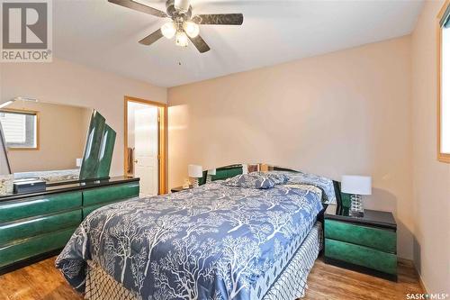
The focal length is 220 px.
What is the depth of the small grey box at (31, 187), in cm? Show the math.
Edges: (13, 187), (46, 184)
Physical size ≈ 38.6 cm
Size in the image = √((46 − 13)² + (187 − 184)²) = 33 px
Distance = focal length × physical size ÷ size in the image = 220 × 38.6 ÷ 33 = 257.3 cm
